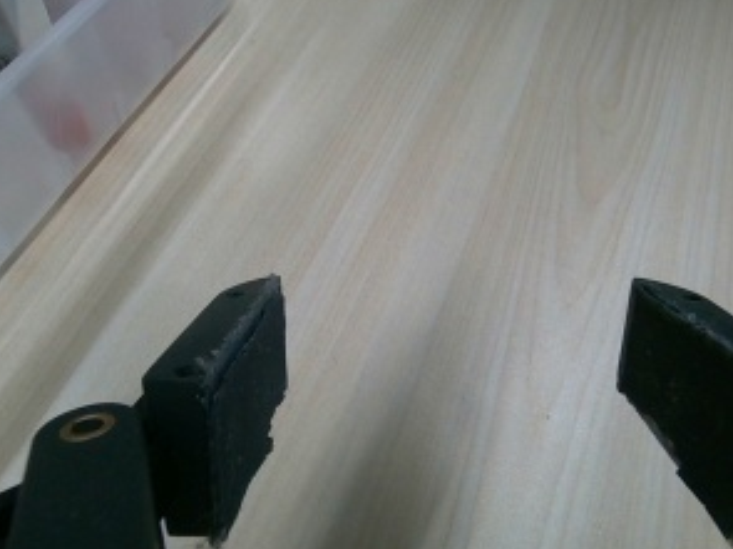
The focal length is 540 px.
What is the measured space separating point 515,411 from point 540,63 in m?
0.146

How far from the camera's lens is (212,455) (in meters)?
0.069

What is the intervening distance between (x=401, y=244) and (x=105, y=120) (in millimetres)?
94

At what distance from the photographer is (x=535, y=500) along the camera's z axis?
14.3cm

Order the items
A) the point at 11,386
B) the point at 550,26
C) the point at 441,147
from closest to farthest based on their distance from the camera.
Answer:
the point at 11,386 < the point at 441,147 < the point at 550,26

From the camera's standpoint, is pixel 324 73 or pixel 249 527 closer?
pixel 249 527

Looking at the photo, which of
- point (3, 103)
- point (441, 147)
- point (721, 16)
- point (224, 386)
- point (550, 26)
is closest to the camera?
point (224, 386)

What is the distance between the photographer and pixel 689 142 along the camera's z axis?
0.691ft

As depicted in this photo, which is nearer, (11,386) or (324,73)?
(11,386)

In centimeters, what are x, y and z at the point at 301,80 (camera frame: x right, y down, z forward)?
(-2.3, -7.0, 19.8)

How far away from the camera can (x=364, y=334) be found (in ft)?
0.520

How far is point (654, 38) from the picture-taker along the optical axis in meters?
0.237

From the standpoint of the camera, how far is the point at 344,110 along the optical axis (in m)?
0.195

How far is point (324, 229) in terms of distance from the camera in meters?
0.172

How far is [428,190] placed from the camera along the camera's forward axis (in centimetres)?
18.4

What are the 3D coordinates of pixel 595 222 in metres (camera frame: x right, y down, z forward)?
(0.082, -0.019, 0.187)

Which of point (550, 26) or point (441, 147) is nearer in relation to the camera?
point (441, 147)

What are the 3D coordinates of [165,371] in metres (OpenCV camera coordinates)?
(-0.025, 0.012, 0.070)

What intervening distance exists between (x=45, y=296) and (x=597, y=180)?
18.3 cm

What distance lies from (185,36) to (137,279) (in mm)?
84

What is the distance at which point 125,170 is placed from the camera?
17.2 centimetres

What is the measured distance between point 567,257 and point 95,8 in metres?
0.151

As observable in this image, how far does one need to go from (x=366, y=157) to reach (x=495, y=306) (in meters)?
0.067
